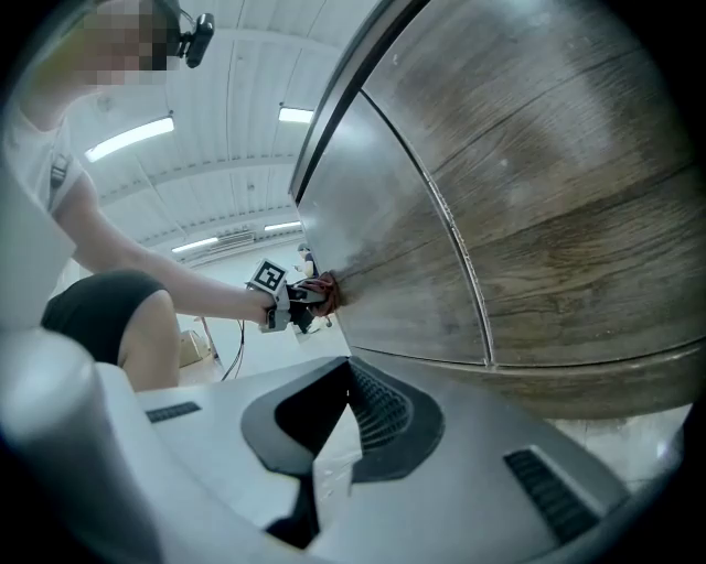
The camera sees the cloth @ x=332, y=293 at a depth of 43 cm.
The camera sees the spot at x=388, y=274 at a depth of 28 cm.
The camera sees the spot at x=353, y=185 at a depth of 28 cm.
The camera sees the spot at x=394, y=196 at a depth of 22 cm.
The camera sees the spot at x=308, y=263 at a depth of 212 cm.
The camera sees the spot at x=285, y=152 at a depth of 238 cm.
